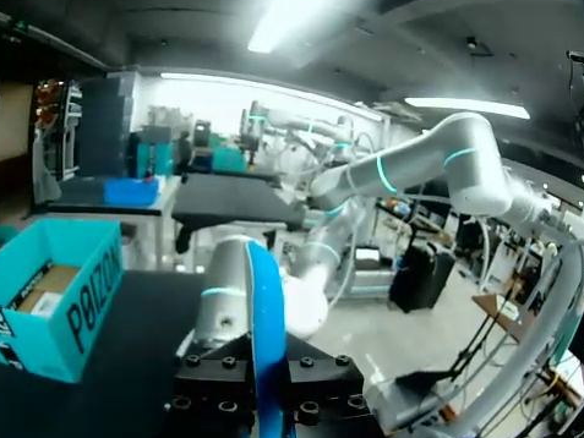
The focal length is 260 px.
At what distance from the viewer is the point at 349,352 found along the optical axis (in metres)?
1.509

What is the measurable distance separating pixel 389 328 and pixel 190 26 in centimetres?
453.9

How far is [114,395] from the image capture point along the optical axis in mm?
277

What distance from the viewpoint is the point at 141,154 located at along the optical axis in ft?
5.598

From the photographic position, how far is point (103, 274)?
0.460 meters

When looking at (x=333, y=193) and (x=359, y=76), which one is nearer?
(x=333, y=193)

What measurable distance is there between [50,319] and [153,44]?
4986mm

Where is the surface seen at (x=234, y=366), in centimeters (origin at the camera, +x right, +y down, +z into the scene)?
(-1.9, 5.1, 7.7)

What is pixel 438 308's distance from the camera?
7.525 feet

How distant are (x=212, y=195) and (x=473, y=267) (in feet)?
11.934

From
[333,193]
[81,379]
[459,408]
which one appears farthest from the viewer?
[459,408]

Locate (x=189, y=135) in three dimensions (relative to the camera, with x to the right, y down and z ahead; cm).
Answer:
(-167.1, -143.3, 391.9)

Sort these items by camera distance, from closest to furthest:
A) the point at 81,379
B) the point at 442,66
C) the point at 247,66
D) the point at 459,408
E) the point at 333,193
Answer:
the point at 81,379 → the point at 333,193 → the point at 459,408 → the point at 442,66 → the point at 247,66

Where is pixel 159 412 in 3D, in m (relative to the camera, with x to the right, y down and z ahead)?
(-0.204, 0.306, 0.284)

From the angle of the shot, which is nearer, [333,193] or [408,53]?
[333,193]

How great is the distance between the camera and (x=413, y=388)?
890 millimetres

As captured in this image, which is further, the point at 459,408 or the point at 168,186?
the point at 168,186

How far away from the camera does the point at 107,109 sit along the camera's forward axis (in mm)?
1417

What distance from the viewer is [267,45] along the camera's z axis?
2.648 metres

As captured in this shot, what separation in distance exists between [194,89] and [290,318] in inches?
183.16

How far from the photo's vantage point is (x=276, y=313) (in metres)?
0.093

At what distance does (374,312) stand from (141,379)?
2.039 meters

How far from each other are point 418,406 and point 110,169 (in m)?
2.338
